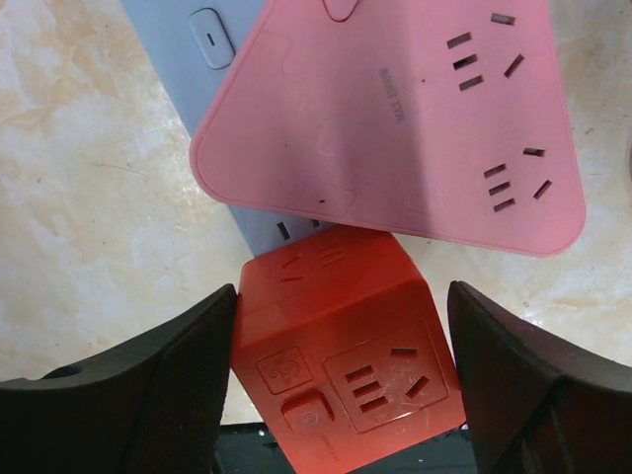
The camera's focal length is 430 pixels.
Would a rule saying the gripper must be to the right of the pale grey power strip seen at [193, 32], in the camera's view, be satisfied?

Yes.

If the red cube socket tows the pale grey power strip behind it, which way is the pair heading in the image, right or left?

Right.

